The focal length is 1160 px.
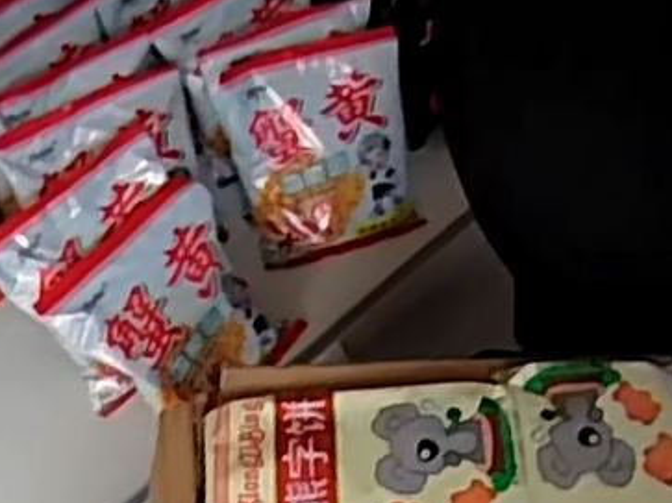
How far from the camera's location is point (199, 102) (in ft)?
2.77

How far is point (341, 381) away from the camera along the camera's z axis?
0.54m

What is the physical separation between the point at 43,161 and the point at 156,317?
0.13 metres

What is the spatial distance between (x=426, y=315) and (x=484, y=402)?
35.9 centimetres

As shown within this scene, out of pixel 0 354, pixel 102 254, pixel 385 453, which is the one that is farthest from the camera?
pixel 0 354

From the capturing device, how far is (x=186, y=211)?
2.492 ft

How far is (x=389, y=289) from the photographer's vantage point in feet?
2.84

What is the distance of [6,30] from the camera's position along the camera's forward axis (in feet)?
2.64

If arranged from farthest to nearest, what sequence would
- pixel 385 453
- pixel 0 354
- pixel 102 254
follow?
pixel 0 354 → pixel 102 254 → pixel 385 453

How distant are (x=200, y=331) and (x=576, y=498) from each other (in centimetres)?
31.6

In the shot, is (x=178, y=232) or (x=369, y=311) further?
(x=369, y=311)

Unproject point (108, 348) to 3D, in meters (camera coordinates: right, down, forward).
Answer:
(-0.139, 0.059, 0.718)

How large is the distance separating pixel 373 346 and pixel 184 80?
24.2cm

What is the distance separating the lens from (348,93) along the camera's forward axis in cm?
81.7

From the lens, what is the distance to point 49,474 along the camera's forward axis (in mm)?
824

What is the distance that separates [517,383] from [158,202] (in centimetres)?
32.4

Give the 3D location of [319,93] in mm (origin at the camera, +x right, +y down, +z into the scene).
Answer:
(-12, -111, 814)

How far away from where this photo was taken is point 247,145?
2.682 feet

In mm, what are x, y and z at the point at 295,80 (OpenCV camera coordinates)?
(-28, -119, 808)

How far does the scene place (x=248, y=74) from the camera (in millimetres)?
803

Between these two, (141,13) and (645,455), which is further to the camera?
(141,13)

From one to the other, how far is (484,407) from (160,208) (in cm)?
31.6

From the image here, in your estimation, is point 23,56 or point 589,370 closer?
point 589,370
